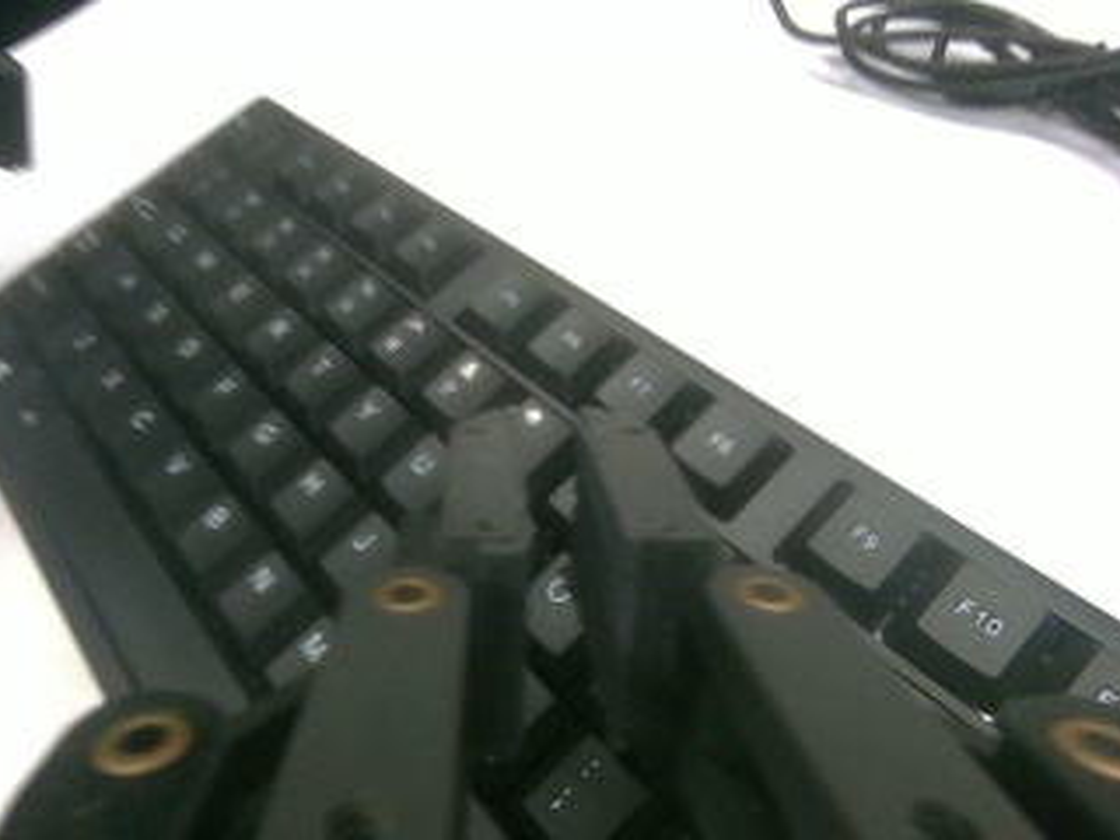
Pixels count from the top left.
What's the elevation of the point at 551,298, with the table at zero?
0.9 inches.
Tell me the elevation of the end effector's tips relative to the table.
2.0 inches.
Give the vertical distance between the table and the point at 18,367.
0.7 inches.
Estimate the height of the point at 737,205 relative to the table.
0.0 inches.
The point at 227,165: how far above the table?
0.8 inches.
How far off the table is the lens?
5.8 inches.
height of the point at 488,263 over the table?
0.8 inches.
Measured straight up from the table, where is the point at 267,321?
0.8 inches.
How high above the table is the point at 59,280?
0.7 inches.
